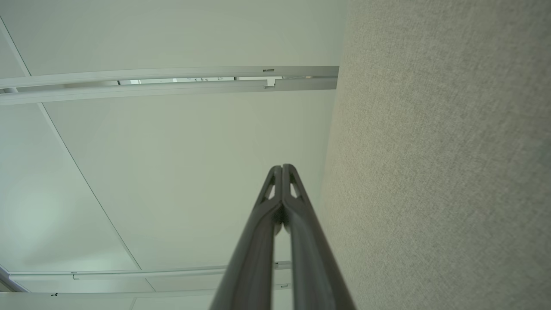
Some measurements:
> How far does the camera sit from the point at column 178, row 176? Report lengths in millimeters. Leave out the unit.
826
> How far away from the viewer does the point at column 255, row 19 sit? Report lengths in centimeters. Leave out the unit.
60.2
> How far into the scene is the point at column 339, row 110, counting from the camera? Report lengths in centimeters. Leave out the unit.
37.5
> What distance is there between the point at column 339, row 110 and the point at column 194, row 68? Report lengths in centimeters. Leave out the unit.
49.3
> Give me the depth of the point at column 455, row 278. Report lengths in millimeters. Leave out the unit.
148
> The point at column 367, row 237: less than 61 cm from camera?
Yes
